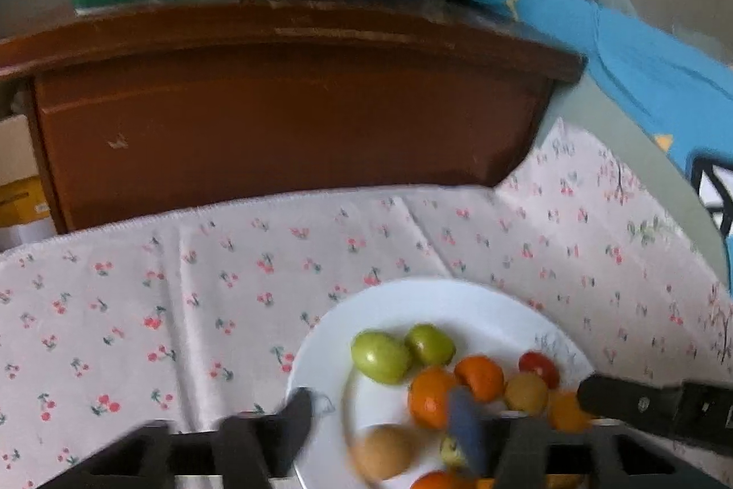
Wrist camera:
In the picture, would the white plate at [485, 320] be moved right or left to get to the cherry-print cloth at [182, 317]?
left
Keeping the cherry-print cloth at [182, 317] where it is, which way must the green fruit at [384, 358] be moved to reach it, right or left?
left
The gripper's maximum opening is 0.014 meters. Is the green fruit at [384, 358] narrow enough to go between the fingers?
nope
